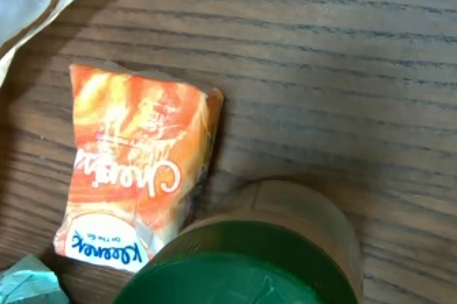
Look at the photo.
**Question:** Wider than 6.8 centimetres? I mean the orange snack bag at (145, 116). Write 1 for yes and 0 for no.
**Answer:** 0

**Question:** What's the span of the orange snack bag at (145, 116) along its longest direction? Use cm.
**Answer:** Approx. 7.1 centimetres.

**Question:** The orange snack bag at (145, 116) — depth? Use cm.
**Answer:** Approx. 15.4 centimetres.

